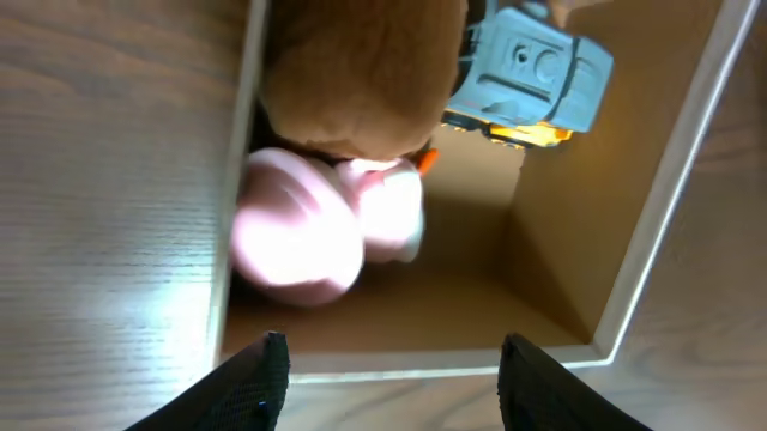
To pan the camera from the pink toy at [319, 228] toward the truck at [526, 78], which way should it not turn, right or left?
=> left
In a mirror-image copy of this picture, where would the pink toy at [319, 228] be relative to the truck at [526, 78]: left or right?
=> right
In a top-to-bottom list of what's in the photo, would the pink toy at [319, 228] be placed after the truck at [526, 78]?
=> yes
